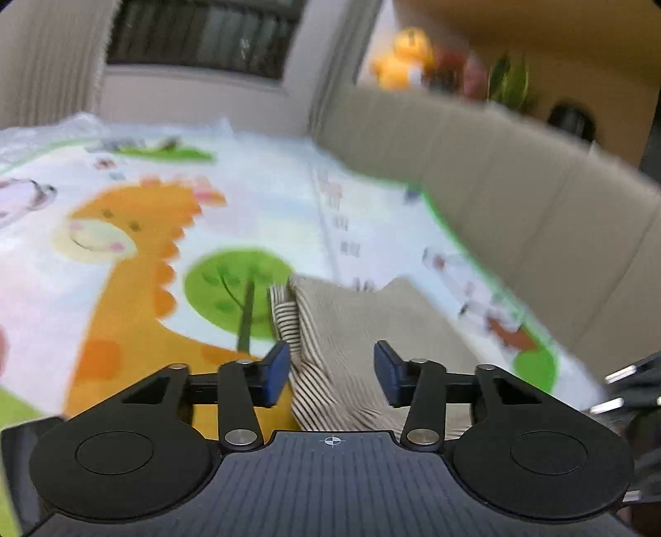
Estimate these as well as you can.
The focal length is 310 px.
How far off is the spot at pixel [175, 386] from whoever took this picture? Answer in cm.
7.9 cm
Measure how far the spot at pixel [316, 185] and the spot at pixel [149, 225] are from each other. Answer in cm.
41.7 cm
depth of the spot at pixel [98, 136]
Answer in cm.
65.0 cm
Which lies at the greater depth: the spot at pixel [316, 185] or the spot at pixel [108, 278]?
the spot at pixel [316, 185]
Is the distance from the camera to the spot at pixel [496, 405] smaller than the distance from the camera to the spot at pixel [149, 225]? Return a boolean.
true
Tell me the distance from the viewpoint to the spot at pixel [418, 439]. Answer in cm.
5.8 cm
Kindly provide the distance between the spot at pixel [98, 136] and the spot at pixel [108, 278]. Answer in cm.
74.6 cm
